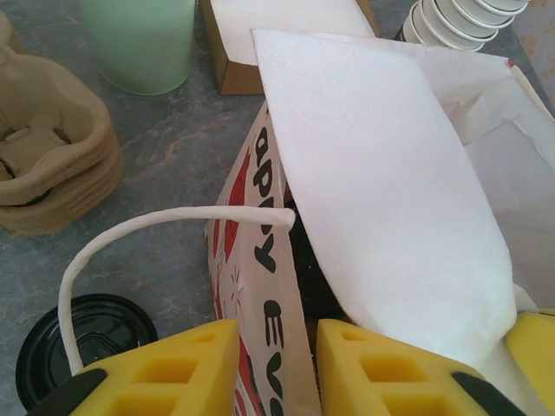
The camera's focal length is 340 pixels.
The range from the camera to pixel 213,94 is 16.0 inches.
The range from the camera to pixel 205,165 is 14.7 inches.
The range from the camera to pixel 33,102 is 10.2 inches.
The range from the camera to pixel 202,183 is 14.5 inches.
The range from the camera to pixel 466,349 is 4.2 inches.
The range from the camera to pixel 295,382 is 3.6 inches.
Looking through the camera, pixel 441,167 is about 4.7 inches away.
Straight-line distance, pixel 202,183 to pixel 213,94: 4.6 inches.
